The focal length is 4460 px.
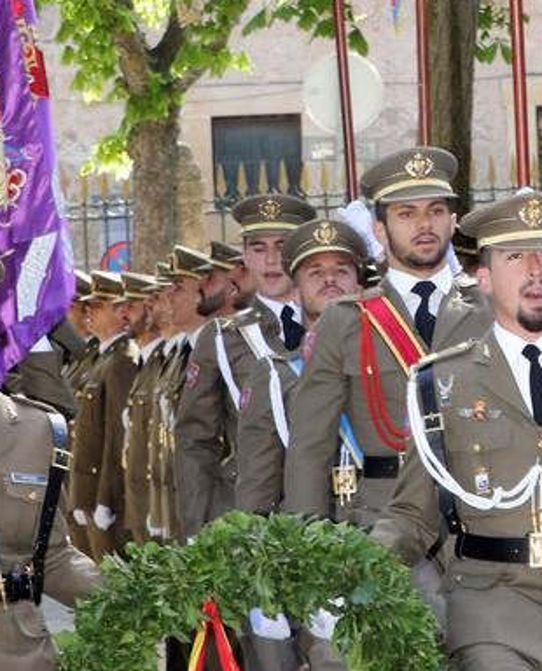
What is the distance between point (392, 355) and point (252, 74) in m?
41.6

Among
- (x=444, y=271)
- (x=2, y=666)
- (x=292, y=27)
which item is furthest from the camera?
(x=292, y=27)

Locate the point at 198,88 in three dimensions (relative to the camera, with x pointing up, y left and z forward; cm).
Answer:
(312, 91, 5627)

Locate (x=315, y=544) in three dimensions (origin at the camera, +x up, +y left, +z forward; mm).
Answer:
(-531, -113, 11324)

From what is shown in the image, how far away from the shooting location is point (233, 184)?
56.0 m

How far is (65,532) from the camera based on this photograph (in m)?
11.7

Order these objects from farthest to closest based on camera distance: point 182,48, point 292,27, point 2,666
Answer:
1. point 292,27
2. point 182,48
3. point 2,666

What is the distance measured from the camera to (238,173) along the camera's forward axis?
5256 cm

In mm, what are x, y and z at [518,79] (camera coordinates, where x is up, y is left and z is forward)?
(872, -842, 15165)

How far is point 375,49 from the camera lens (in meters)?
55.2

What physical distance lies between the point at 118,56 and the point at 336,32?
20.5m

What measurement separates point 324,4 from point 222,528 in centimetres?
1747

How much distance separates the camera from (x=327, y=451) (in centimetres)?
1434

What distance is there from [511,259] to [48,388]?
530cm

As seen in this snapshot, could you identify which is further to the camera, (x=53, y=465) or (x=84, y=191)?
(x=84, y=191)

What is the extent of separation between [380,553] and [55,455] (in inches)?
34.4

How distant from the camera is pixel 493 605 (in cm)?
1149

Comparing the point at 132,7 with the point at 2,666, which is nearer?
the point at 2,666

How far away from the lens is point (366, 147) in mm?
54484

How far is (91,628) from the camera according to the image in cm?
1106

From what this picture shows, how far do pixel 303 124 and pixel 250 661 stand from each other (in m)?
39.0

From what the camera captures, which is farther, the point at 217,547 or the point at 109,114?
the point at 109,114

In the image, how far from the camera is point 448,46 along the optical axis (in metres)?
25.6
